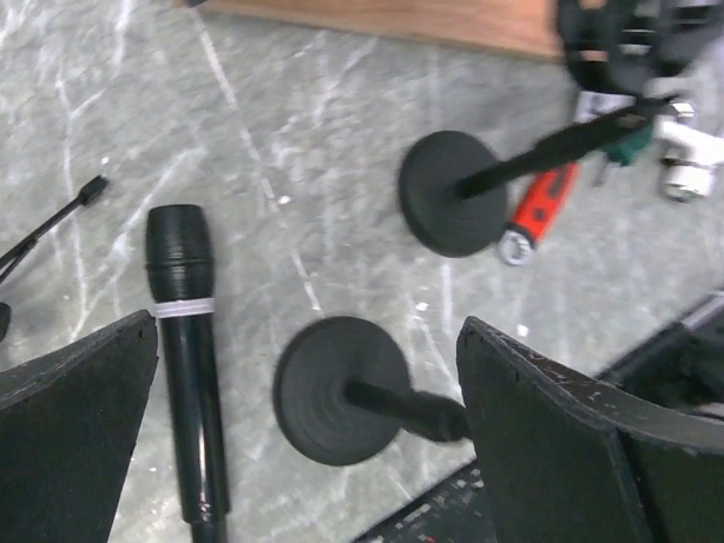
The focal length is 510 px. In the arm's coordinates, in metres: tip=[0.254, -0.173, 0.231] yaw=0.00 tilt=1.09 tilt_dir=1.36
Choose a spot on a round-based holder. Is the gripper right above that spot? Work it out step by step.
Round-based holder: at (344, 351)
Where the gripper would land: (205, 335)
Error right in the picture ≈ 0.105 m
Error up in the picture ≈ -0.009 m
Picture right, in the arm's axes = (cos(yaw), sin(yaw)) = (cos(0.00), sin(0.00)) = (1.000, 0.000)
Picture up, in the arm's axes = (-sin(yaw), cos(yaw)) = (0.000, 1.000)
Move = error right × picture right + error up × picture up = 0.105 × (1.000, 0.000) + (-0.009) × (0.000, 1.000) = (0.105, -0.009) m
Target = tip + move = (0.254, -0.173) + (0.105, -0.009) = (0.359, -0.182) m
Length of the move = √(0.105² + (-0.009)²) = 0.105 m
Lined up (within 0.02 m)? 0.105 ≥ 0.02, so no
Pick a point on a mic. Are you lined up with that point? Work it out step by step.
Mic: at (177, 239)
Where the gripper would land: (205, 335)
Error right in the picture ≈ -0.022 m
Error up in the picture ≈ 0.059 m
Picture right, in the arm's axes = (cos(yaw), sin(yaw)) = (cos(0.00), sin(0.00)) = (1.000, 0.000)
Picture up, in the arm's axes = (-sin(yaw), cos(yaw)) = (0.000, 1.000)
Move = error right × picture right + error up × picture up = -0.022 × (1.000, 0.000) + 0.059 × (0.000, 1.000) = (-0.022, 0.059) m
Target = tip + move = (0.254, -0.173) + (-0.022, 0.059) = (0.232, -0.114) m
Length of the move = √((-0.022)² + 0.059²) = 0.063 m
Lined up (within 0.02 m)? 0.063 ≥ 0.02, so no
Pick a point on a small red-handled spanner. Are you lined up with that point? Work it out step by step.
Small red-handled spanner: at (548, 189)
Where the gripper would land: (205, 335)
Error right in the picture ≈ 0.304 m
Error up in the picture ≈ 0.140 m
Picture right, in the arm's axes = (cos(yaw), sin(yaw)) = (cos(0.00), sin(0.00)) = (1.000, 0.000)
Picture up, in the arm's axes = (-sin(yaw), cos(yaw)) = (0.000, 1.000)
Move = error right × picture right + error up × picture up = 0.304 × (1.000, 0.000) + 0.140 × (0.000, 1.000) = (0.304, 0.140) m
Target = tip + move = (0.254, -0.173) + (0.304, 0.140) = (0.558, -0.033) m
Length of the move = √(0.304² + 0.140²) = 0.335 m
Lined up (within 0.02 m)? 0.335 ≥ 0.02, so no
